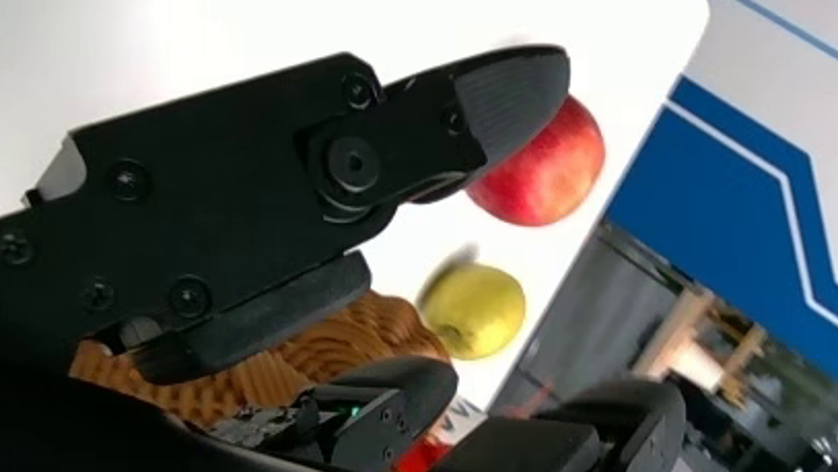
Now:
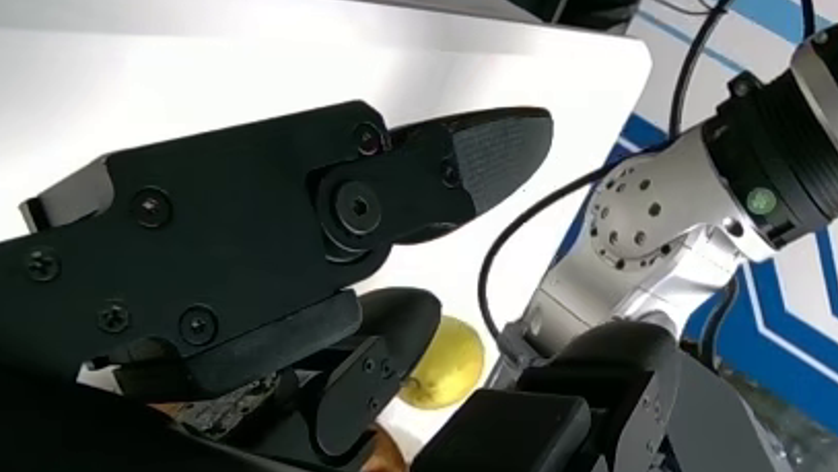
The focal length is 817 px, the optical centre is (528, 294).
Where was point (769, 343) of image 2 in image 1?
[816, 316]
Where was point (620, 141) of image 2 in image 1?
[671, 106]
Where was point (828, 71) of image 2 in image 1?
moved
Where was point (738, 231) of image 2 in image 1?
moved
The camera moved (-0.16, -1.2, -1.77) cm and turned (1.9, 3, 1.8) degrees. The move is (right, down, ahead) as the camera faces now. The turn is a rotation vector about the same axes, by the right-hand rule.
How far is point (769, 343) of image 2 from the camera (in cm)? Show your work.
Match in image 1: (816, 316)
Lens distortion: small
With the camera's turn undone = (816, 316) rotated by (-1.9, -3, -1.8) degrees = (770, 334)
Shift in y = 334 − 343 = -9 px, too small to triangulate
Depth by eye ≈ 107.8 cm
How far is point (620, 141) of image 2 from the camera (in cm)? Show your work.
Match in image 1: (671, 106)
Lens distortion: small
With the camera's turn undone = (671, 106) rotated by (-1.9, -3, -1.8) degrees = (621, 132)
Shift in y = 132 − 141 = -9 px, too small to triangulate
Depth by eye ≈ 118.2 cm
